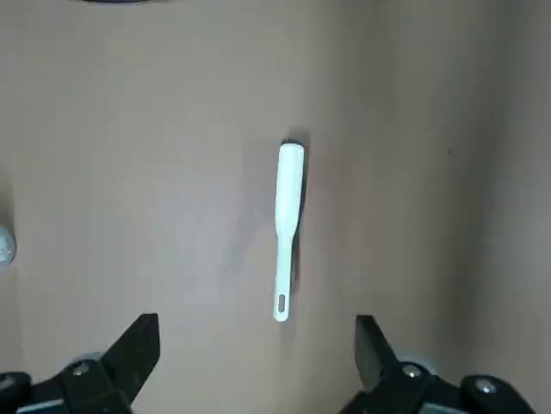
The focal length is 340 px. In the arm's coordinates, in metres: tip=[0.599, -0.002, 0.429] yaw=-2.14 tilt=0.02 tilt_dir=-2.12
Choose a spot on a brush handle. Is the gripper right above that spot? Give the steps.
Brush handle: at (281, 295)
Spot straight below the gripper: (271, 209)
Offset right in the image ≈ 0.016 m
Offset up in the image ≈ -0.129 m
Image right, in the arm's axes = (cos(yaw), sin(yaw)) = (cos(-2.14), sin(-2.14)) = (-0.539, -0.842)
Image up, in the arm's axes = (-sin(yaw), cos(yaw)) = (0.842, -0.539)
Move = offset right × image right + offset up × image up = 0.016 × (-0.539, -0.842) + (-0.129) × (0.842, -0.539) = (-0.117, 0.056) m
New position = tip + move = (0.599, -0.002) + (-0.117, 0.056) = (0.482, 0.054) m
Length of the move = √((-0.117)² + 0.056²) = 0.130 m
Lined up (within 0.02 m)? 0.130 ≥ 0.02, so no
